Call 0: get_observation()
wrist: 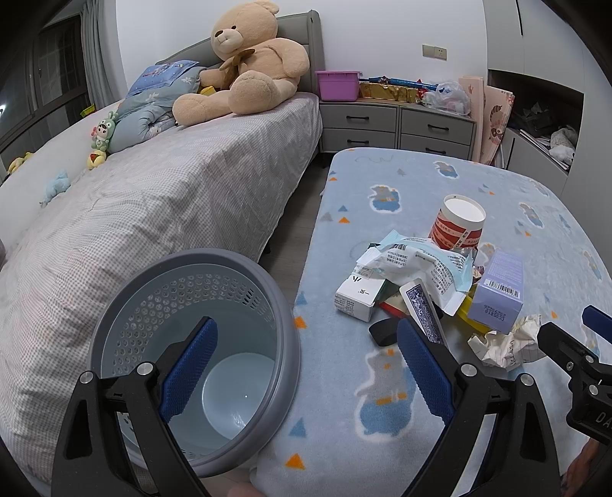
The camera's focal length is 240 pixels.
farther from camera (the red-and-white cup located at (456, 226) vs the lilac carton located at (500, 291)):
The red-and-white cup
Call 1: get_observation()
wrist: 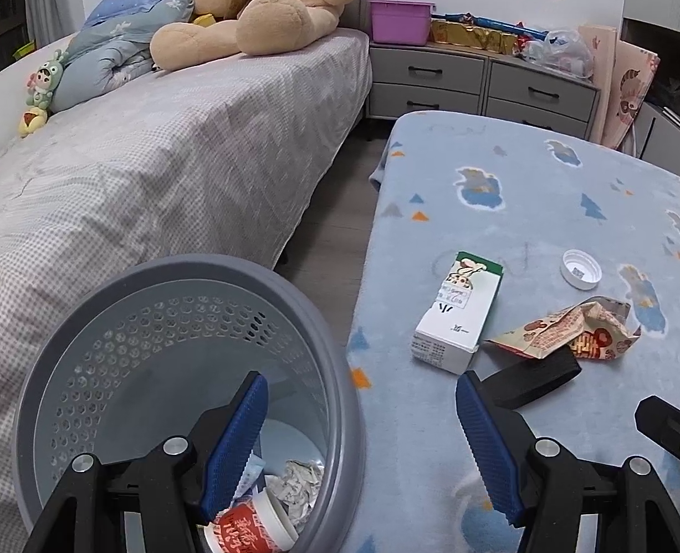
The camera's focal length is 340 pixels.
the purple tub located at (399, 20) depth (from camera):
99cm
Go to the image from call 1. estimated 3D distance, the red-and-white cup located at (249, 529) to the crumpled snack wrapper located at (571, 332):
31cm
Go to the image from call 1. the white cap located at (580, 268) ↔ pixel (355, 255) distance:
68cm
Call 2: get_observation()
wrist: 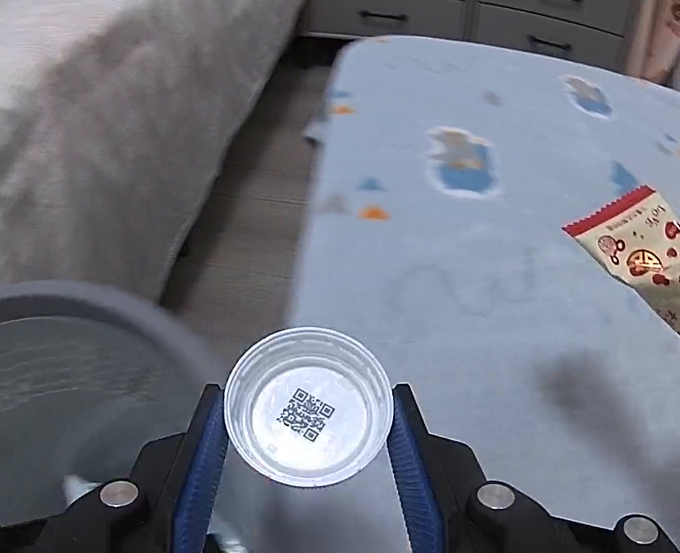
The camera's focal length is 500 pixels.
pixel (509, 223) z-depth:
31cm
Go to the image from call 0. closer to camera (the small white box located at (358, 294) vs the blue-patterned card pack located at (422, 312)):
The blue-patterned card pack
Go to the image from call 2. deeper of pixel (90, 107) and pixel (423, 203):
Pixel (90, 107)
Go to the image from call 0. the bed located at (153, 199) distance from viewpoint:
36cm
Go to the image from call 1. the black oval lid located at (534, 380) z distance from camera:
16cm
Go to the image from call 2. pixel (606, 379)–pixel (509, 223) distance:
12cm
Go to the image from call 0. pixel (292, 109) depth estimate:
87cm
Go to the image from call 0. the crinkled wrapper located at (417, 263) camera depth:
19cm
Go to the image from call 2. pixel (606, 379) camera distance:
24cm
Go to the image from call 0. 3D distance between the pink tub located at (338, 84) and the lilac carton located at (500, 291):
132cm
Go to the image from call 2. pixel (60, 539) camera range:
6cm
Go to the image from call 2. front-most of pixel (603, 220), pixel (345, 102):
Pixel (603, 220)
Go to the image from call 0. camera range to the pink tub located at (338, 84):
101cm
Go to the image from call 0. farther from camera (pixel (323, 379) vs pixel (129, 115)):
Pixel (129, 115)
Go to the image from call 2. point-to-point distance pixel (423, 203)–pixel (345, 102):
14cm
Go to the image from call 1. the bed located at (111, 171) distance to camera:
33cm
